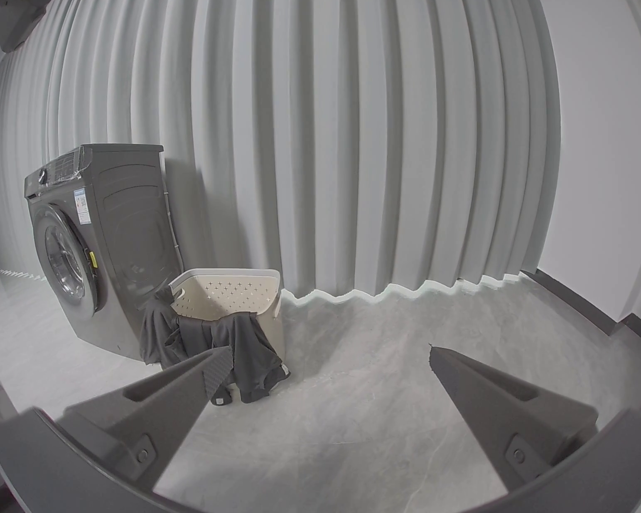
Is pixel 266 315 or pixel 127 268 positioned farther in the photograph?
pixel 127 268

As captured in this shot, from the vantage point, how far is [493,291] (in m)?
1.109

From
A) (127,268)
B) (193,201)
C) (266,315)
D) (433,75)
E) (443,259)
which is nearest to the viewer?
(266,315)

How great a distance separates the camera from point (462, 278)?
1.172 m

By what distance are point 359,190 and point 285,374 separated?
2.742 ft

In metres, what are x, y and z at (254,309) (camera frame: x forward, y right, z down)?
(0.805, -0.253, 0.205)

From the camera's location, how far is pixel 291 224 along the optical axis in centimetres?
100.9

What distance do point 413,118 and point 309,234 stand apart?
0.761 metres

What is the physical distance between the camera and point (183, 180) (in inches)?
36.56

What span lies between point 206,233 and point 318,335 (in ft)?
2.468

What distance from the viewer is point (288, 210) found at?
0.995 metres

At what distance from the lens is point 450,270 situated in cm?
112.5

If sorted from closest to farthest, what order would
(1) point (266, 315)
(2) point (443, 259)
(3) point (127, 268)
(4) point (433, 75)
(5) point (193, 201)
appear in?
(1) point (266, 315)
(3) point (127, 268)
(4) point (433, 75)
(5) point (193, 201)
(2) point (443, 259)

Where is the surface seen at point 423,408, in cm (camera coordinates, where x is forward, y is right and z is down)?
(57.1, 32.5, 49.2)

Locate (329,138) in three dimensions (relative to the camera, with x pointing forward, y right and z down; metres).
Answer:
(0.873, 0.037, -0.521)

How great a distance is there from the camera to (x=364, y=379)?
70.2cm

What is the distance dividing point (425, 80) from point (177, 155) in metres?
1.233

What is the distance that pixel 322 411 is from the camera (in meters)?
0.600

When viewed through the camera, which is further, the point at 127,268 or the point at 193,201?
the point at 193,201

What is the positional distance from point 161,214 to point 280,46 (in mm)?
918

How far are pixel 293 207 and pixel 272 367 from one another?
2.207ft

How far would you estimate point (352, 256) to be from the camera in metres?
1.117

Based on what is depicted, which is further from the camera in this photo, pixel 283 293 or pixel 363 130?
pixel 283 293
